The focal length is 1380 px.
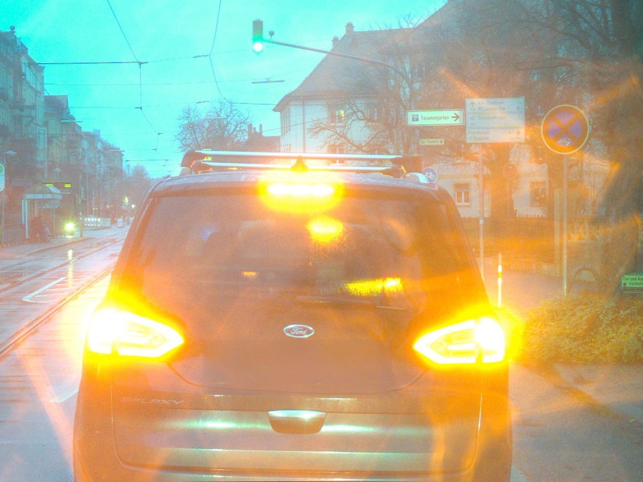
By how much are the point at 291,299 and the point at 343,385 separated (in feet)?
1.24

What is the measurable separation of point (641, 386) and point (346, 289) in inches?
336

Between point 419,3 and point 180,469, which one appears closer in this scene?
point 180,469

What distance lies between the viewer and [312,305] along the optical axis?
5.16m

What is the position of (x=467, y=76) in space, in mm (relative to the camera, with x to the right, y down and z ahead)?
(5735, -6417, 54193)

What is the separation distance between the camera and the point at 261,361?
17.0ft

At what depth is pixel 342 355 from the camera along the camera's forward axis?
17.0 feet

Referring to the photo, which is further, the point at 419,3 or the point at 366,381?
the point at 419,3

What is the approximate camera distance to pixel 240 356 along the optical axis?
5162 mm

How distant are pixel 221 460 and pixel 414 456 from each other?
72cm

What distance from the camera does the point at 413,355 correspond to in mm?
5147

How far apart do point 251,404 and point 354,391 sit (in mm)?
389

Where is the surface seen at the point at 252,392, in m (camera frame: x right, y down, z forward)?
(-0.26, 0.56, 5.16)

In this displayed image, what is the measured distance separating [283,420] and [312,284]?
0.51 meters

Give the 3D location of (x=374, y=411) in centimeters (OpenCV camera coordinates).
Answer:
(20, 63, 514)

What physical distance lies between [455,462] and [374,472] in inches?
11.9

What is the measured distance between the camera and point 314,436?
5164mm

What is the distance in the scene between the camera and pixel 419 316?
206 inches

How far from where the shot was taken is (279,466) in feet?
16.7

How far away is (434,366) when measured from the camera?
5.21 meters
